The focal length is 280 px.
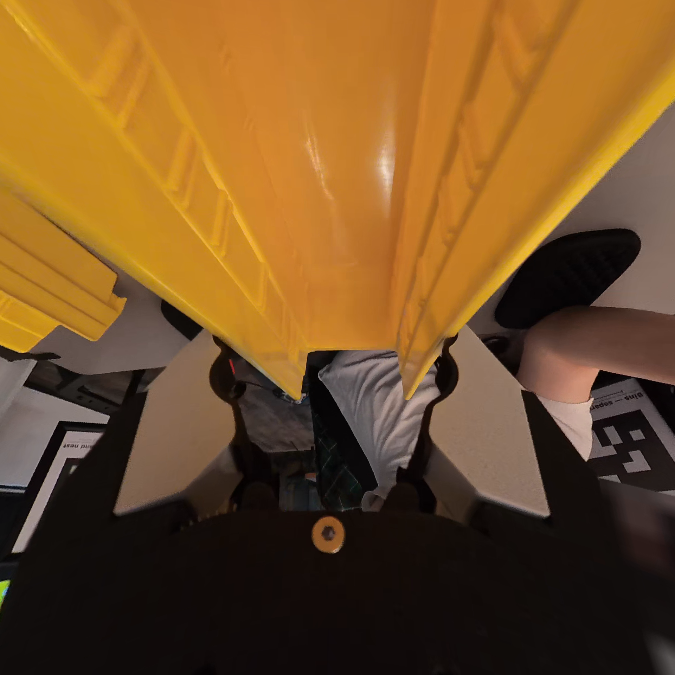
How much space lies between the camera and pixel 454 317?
0.332 ft

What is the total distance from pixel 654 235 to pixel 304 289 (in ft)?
1.393

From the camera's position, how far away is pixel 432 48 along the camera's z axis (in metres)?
0.116

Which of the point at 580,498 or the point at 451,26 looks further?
the point at 451,26

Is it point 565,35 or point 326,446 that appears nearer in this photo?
point 565,35

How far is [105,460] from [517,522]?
91mm

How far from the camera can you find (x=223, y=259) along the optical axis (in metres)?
0.115

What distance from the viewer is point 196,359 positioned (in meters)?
0.099

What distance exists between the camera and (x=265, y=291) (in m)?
0.159

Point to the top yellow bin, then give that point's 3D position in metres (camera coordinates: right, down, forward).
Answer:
[328, 164], at (-0.005, -0.104, 0.171)

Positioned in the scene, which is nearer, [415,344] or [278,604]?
[278,604]

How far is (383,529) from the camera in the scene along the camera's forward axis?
5.1 cm

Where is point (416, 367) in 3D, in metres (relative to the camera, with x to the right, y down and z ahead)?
(0.044, 0.017, 0.158)

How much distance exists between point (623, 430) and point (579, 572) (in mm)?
826

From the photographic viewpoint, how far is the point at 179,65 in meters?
0.091

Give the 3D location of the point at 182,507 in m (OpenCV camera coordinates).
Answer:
(-0.033, 0.036, 0.060)

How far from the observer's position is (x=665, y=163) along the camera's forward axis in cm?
26.7

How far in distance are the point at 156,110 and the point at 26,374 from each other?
2.860 meters
